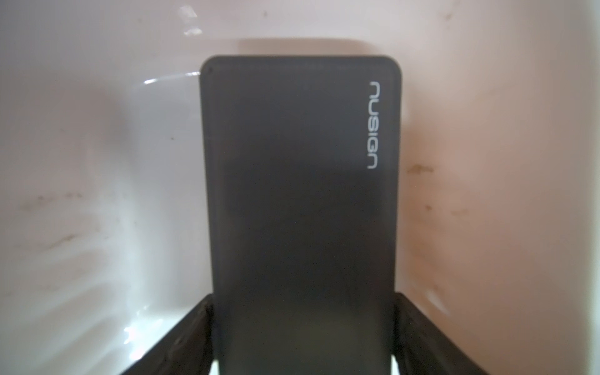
gripper-frame offset to the black pencil case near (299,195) (cm; count right and down and forward as positive)	-0.1, -5.2, 0.2
